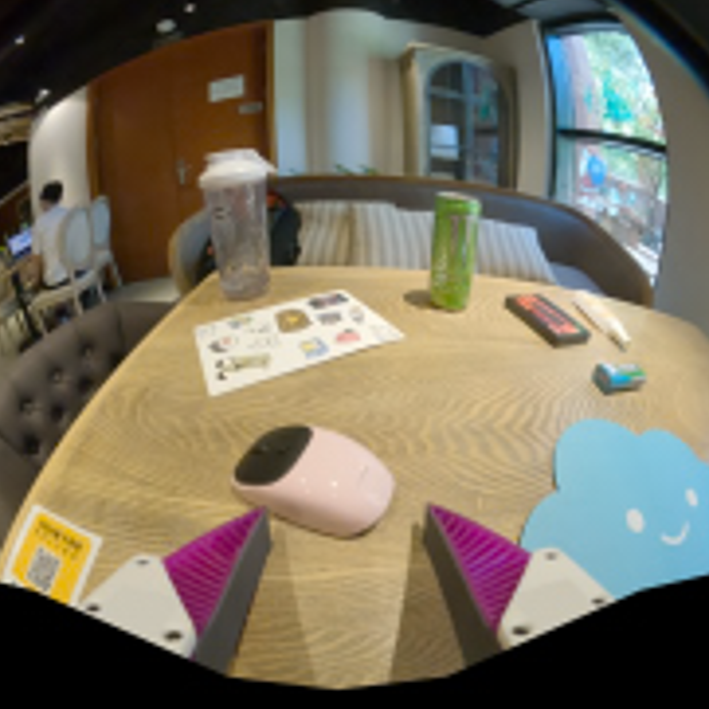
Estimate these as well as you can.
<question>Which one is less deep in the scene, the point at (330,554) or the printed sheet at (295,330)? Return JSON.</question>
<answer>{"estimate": "point at (330,554)"}</answer>
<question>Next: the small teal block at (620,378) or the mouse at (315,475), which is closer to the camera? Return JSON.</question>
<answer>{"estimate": "mouse"}</answer>
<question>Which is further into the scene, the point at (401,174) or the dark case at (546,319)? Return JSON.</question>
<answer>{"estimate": "point at (401,174)"}</answer>
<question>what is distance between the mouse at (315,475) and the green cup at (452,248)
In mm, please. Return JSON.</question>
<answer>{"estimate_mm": 324}</answer>
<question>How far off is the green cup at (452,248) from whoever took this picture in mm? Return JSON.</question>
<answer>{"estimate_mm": 398}</answer>
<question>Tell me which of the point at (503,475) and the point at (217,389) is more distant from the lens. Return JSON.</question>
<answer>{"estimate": "point at (217,389)"}</answer>
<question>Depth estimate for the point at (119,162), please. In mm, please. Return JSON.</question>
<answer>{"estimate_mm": 2272}</answer>
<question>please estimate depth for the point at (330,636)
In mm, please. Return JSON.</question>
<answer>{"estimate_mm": 132}</answer>
